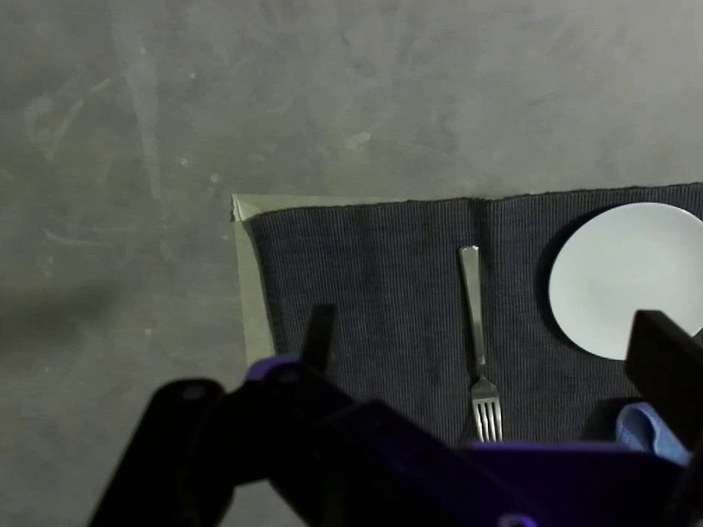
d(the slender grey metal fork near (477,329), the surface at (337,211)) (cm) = 16.1
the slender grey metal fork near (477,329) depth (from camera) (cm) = 46.8
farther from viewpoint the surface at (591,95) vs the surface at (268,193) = surface at (268,193)
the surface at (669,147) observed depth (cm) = 41.0
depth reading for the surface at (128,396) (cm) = 56.1
